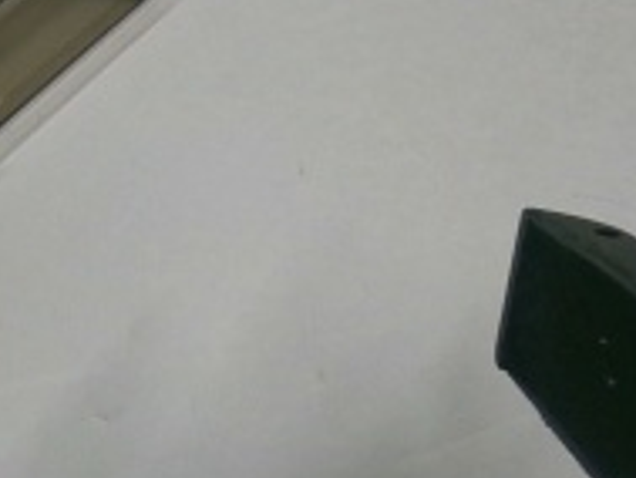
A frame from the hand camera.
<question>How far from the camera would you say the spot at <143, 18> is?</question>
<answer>25.2 cm.</answer>
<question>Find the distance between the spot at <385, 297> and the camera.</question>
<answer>15.9 cm.</answer>
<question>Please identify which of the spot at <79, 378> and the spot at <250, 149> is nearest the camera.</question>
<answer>The spot at <79, 378>.</answer>
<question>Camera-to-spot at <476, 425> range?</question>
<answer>13.7 cm.</answer>
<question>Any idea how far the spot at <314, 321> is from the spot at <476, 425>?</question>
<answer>3.9 cm.</answer>
